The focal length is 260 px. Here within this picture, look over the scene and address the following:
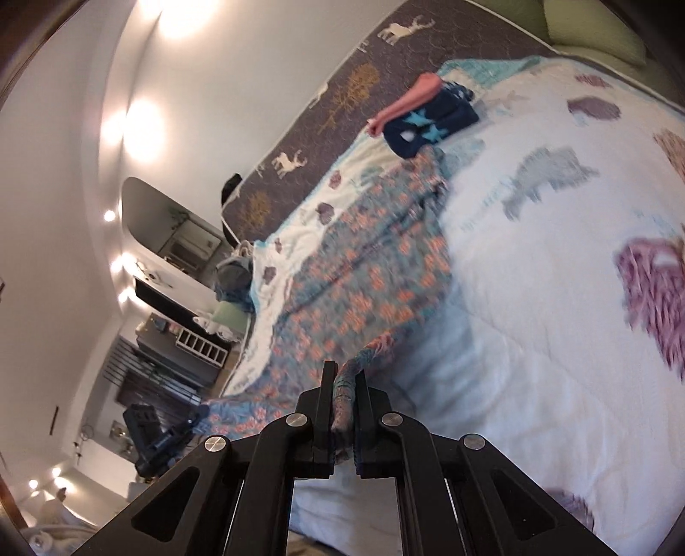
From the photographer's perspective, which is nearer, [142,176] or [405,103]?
[405,103]

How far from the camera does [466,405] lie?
0.157 metres

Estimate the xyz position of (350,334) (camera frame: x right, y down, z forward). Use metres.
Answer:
(0.007, 0.040, 0.311)

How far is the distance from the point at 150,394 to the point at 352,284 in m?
5.557

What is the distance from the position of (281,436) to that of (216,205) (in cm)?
217.5

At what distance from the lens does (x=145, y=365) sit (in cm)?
389.6

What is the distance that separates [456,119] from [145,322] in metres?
4.889

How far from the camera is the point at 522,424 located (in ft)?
0.386

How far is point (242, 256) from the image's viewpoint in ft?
4.897

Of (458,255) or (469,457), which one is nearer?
(469,457)

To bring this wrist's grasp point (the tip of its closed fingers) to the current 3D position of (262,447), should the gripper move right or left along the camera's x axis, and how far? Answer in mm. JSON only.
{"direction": "left", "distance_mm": 25}

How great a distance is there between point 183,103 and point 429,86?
5.698 ft

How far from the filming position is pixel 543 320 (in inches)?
5.48

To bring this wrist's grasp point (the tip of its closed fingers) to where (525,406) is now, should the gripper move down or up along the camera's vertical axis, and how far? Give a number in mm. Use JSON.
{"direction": "down", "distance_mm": 28}

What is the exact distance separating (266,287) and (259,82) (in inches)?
48.32

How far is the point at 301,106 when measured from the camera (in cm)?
118.7

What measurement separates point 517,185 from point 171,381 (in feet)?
18.278

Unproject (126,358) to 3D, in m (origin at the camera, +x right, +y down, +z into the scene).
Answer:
(-4.135, 1.093, 3.650)

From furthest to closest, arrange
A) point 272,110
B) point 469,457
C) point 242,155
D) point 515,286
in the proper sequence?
1. point 242,155
2. point 272,110
3. point 515,286
4. point 469,457

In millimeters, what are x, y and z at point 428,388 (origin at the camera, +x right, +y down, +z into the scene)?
(65, 68, 190)

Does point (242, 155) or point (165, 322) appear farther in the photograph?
point (165, 322)

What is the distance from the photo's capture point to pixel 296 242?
1.206 m

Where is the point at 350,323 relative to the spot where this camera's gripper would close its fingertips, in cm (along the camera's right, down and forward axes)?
(0.6, -0.8, 19.4)

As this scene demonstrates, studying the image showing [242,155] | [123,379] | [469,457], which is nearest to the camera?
[469,457]

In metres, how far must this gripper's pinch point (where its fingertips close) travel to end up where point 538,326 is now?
0.129

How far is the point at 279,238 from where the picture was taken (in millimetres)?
1369

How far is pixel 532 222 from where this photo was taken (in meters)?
0.180
